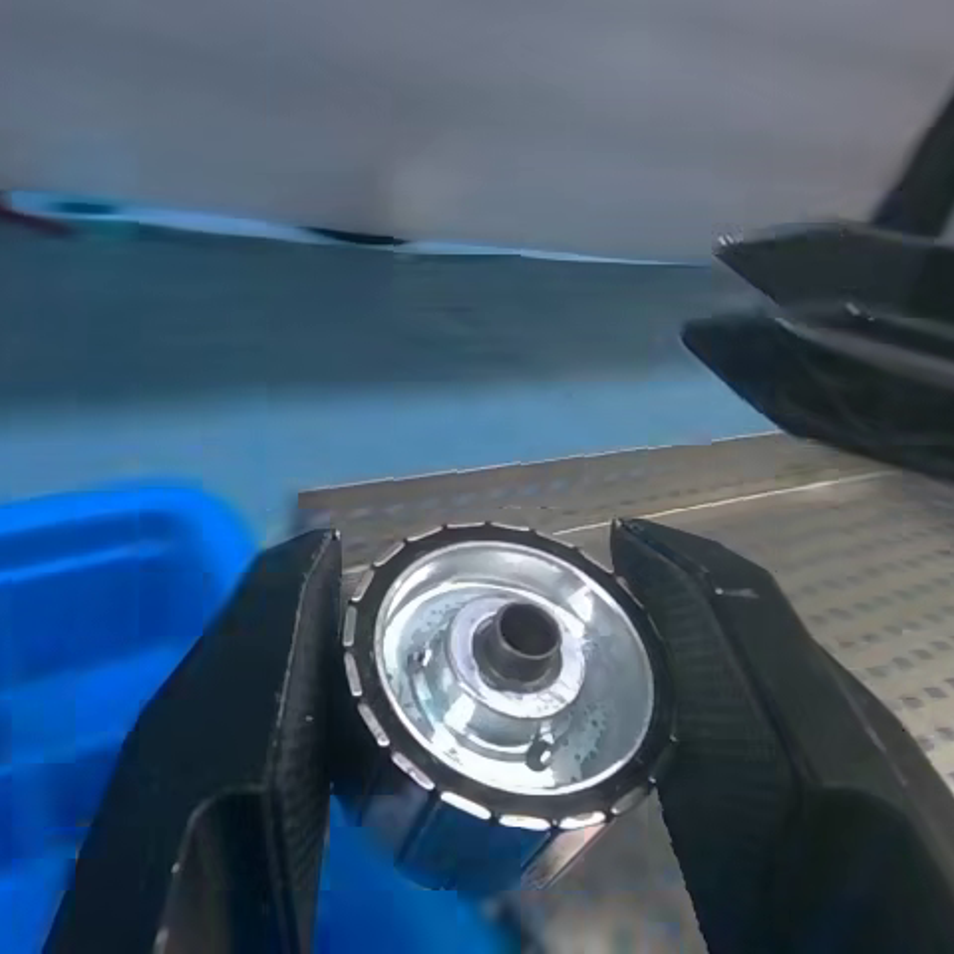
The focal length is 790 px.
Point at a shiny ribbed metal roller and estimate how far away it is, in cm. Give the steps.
Pixel: (505, 720)
Endpoints: (499, 890), (511, 528)
Size in pixels = √((511 − 499)² + (890 − 528)²) = 362 px
Real size ≈ 4.0 cm
Distance from the camera = focal length × real size / size in pixels = 790 × 4.0 / 362 = 8.7 cm
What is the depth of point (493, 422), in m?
0.406
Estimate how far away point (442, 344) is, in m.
0.481
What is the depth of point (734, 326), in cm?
15.1
